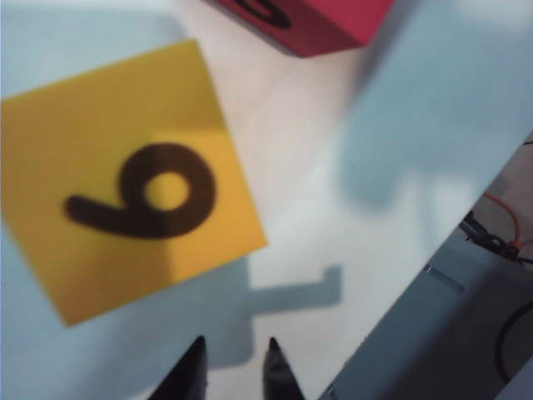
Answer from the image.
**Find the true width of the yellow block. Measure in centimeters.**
5.0cm

